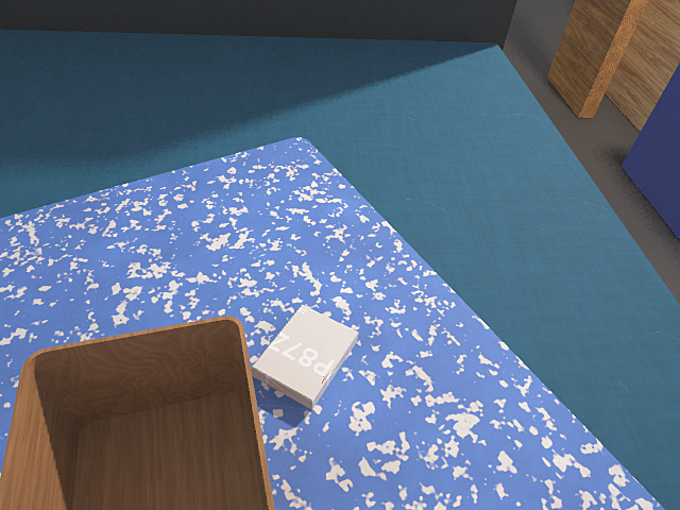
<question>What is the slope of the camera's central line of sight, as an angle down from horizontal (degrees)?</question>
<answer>46</answer>
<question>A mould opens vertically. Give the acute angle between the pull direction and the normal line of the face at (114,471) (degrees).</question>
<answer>0</answer>
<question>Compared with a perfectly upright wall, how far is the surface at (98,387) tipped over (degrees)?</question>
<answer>0</answer>
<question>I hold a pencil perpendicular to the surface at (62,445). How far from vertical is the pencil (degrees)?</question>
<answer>90</answer>
